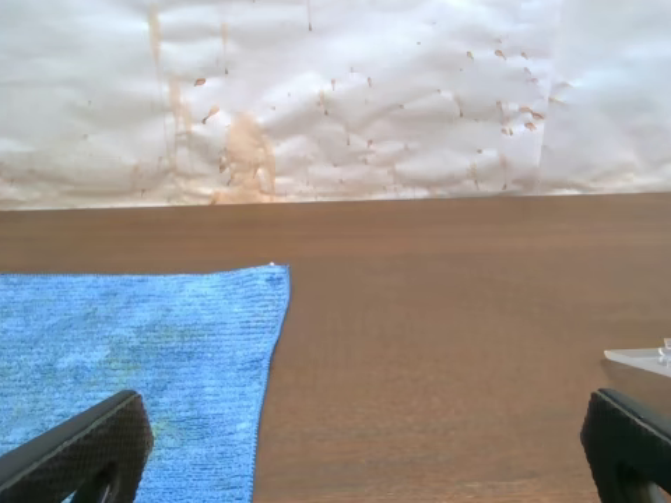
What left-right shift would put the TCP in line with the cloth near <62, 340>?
Left: 257 millimetres.

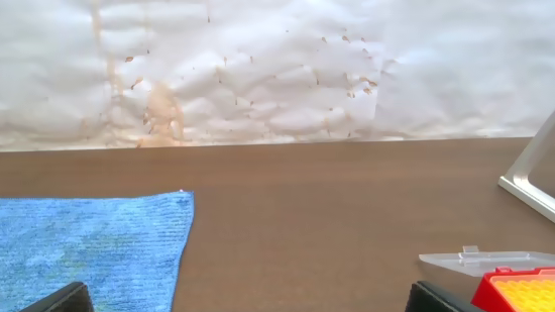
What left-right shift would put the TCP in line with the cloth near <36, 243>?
Left: 251 millimetres.

